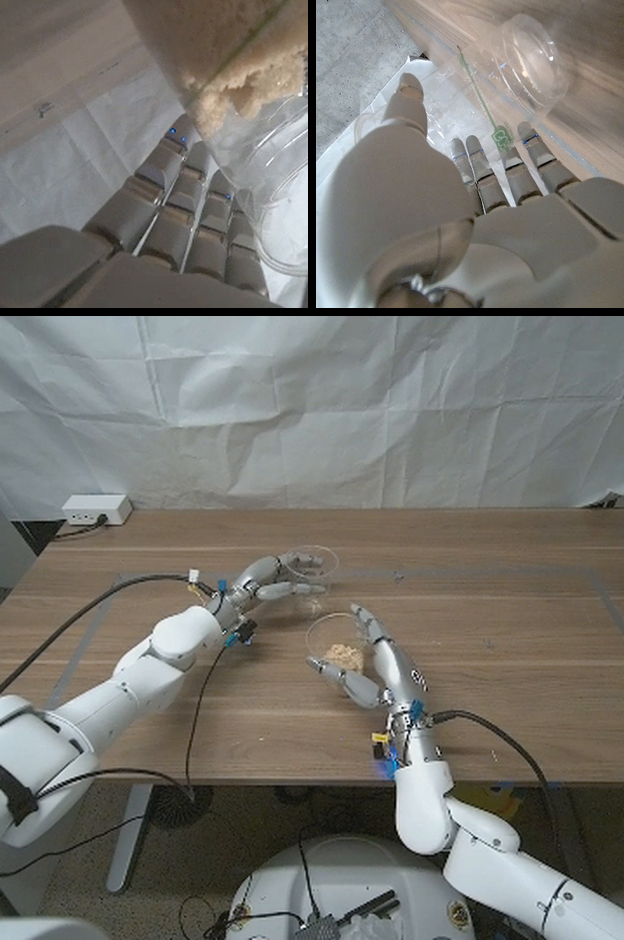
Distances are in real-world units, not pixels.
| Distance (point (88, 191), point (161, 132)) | 18.6 cm |
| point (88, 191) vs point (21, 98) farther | point (88, 191) |
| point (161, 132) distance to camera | 67.2 cm |
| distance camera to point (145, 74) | 66.9 cm |
